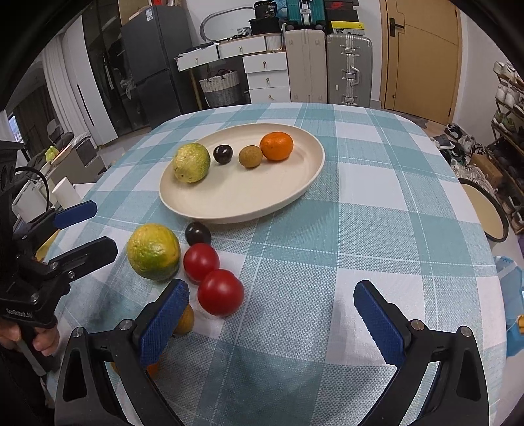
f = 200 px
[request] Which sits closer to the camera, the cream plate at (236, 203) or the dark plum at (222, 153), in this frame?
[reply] The cream plate, I think.
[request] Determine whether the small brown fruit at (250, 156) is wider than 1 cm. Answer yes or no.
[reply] yes
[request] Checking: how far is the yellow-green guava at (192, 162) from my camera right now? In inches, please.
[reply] 8.1 in.
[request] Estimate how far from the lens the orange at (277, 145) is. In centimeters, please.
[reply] Depth: 22.1 cm.
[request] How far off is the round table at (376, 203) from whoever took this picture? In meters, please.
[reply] It's 0.182 m away.
